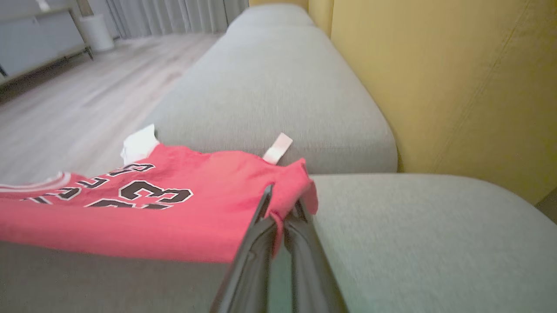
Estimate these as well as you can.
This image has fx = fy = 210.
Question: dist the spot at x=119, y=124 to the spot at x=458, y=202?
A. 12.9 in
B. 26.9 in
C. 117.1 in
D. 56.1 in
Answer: D

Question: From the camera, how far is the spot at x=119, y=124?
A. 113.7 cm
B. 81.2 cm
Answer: A

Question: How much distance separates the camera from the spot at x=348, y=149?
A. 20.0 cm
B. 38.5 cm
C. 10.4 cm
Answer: B

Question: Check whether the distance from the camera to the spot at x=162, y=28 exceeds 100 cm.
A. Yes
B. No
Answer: A

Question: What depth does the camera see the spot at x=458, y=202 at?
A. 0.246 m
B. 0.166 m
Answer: A

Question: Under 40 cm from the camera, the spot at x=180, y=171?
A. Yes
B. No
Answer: A

